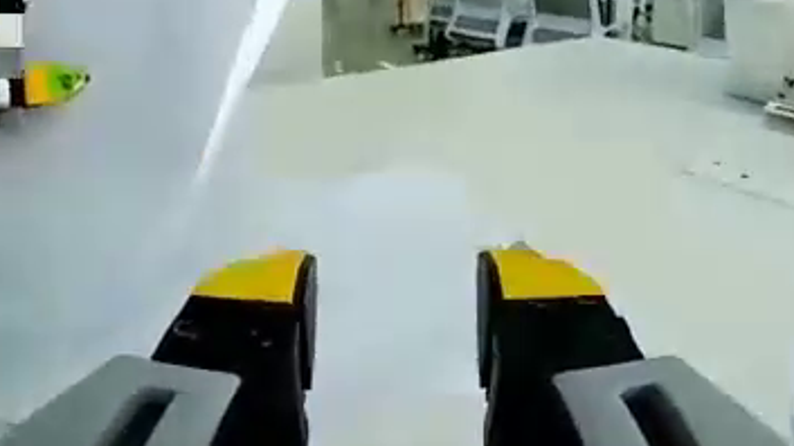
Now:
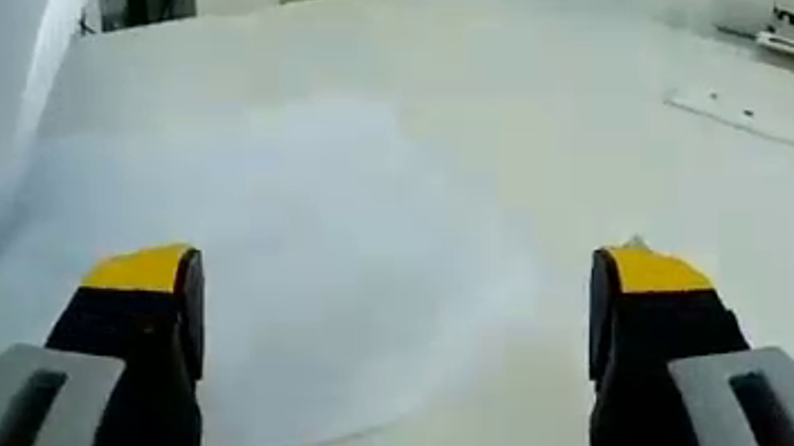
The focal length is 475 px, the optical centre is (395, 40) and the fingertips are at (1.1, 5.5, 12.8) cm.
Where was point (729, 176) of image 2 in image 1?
[722, 229]
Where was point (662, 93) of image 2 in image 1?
[672, 161]
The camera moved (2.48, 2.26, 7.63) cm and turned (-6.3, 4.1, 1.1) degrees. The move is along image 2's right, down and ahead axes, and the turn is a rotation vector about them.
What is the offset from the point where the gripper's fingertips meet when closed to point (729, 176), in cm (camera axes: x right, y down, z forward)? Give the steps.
Match in image 1: (722, 229)
Lens distortion: too large to triangulate
Estimated depth ~ 20.2 cm
Right of the camera ~ 18.1 cm
Down from the camera ~ 7.4 cm
Offset = (right, down, depth) - fingertips = (18.1, 7.4, 20.2) - (1.1, 5.5, 12.8) = (17.0, 1.9, 7.4) cm
Would closing now pinch that exact spot? no
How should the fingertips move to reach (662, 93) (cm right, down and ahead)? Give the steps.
Match in image 1: (672, 161)
Lens distortion: too large to triangulate
Estimated depth ~ 31.5 cm
Right of the camera ~ 20.1 cm
Down from the camera ~ 4.0 cm
Offset = (right, down, depth) - fingertips = (20.1, 4.0, 31.5) - (1.1, 5.5, 12.8) = (19.0, -1.5, 18.7) cm
Would closing now pinch that exact spot? no
